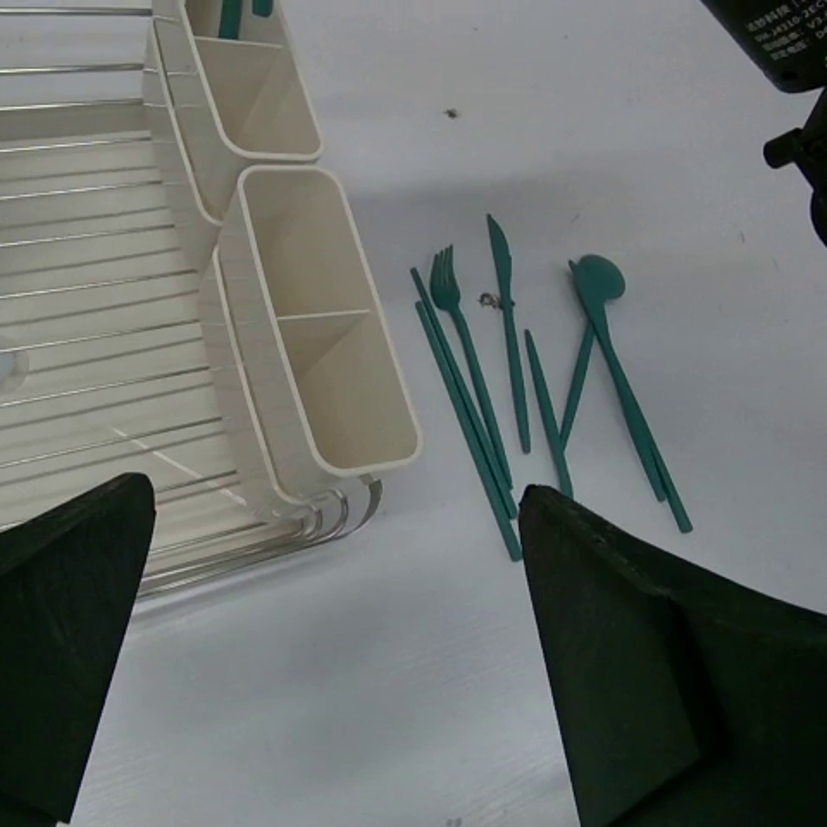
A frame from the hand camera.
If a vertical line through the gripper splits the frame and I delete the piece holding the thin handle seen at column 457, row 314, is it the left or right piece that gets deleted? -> right
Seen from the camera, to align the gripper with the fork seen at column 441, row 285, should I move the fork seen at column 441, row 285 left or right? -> left
